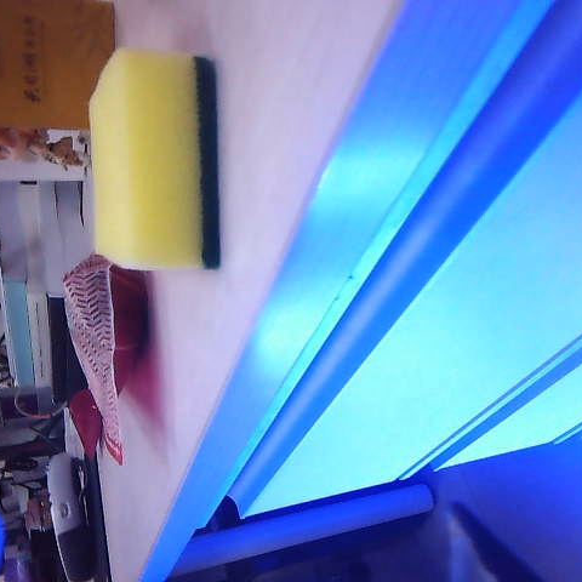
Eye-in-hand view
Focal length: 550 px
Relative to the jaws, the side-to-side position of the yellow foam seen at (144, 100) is 3.3 centimetres to the left.
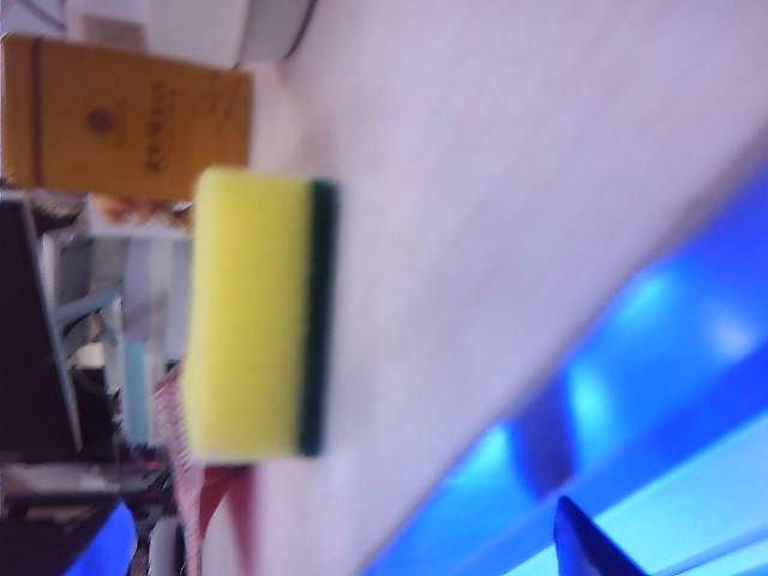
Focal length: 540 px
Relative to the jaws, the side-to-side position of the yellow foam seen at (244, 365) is 2.8 centimetres to the left.
